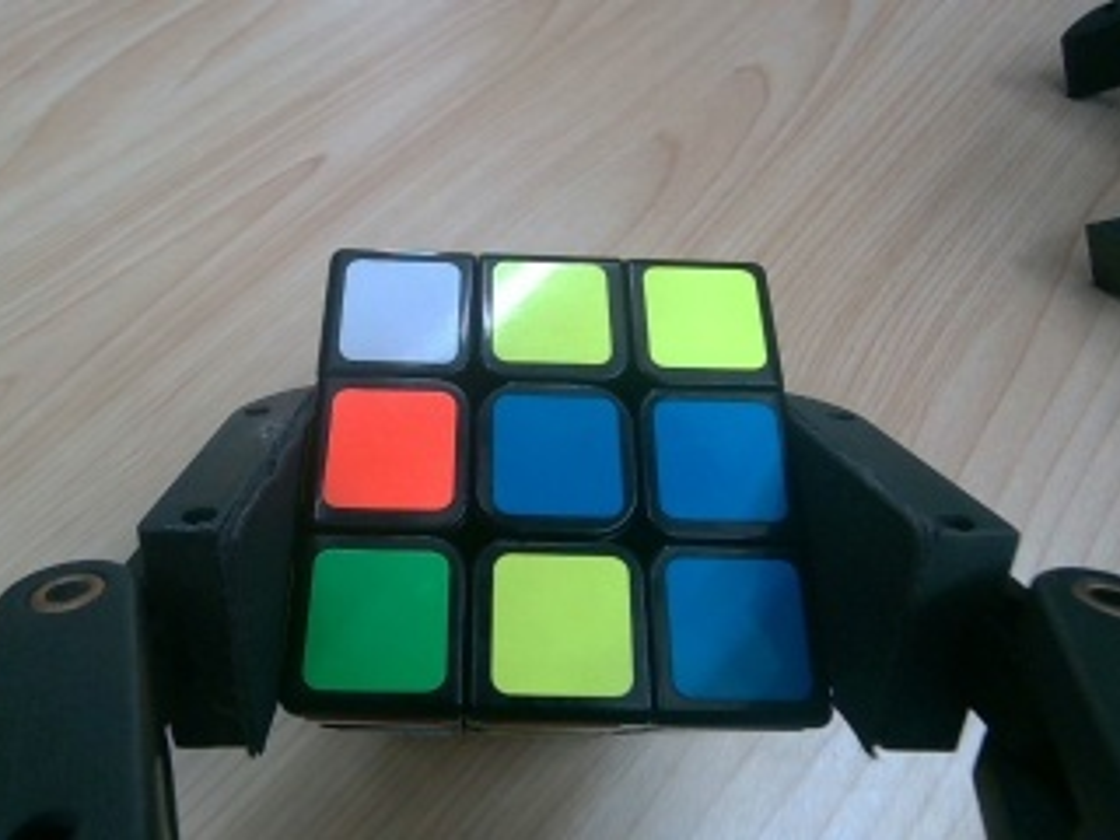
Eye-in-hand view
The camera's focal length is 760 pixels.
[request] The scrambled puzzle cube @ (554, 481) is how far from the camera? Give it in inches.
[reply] Approx. 3.6 inches
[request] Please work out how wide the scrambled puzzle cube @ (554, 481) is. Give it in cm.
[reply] Approx. 5.7 centimetres
